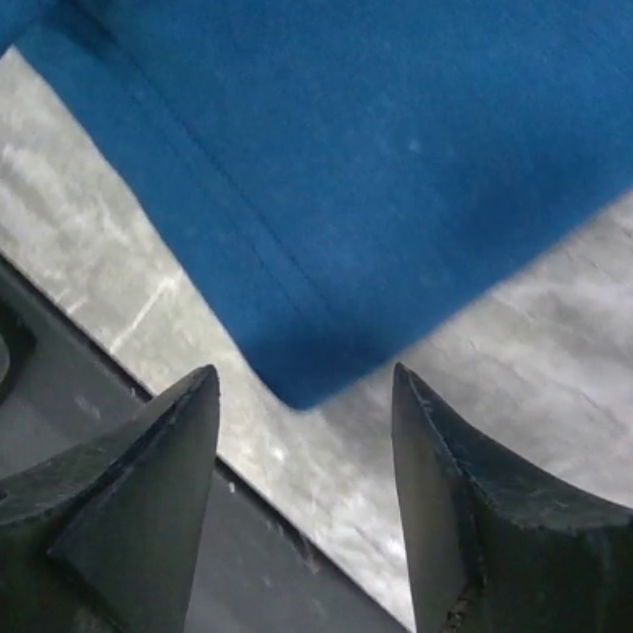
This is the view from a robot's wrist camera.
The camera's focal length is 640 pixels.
(1) You're trying to reach the cloth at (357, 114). Move left or right?
Solution: right
(2) Along the approach direction, how far is the cloth past the fingertips?
Solution: 0.04 metres
